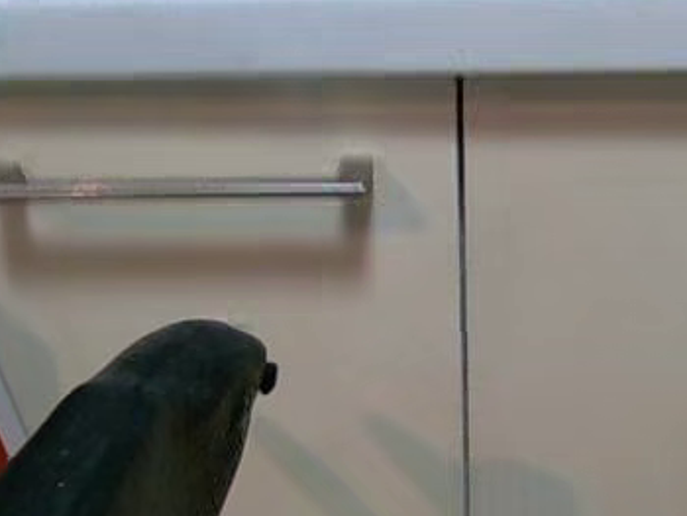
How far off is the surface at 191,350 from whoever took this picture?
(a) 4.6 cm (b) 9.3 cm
(b)
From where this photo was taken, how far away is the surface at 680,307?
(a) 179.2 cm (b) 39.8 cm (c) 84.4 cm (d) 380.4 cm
(b)
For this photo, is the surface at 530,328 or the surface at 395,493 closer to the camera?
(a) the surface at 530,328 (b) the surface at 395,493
(a)
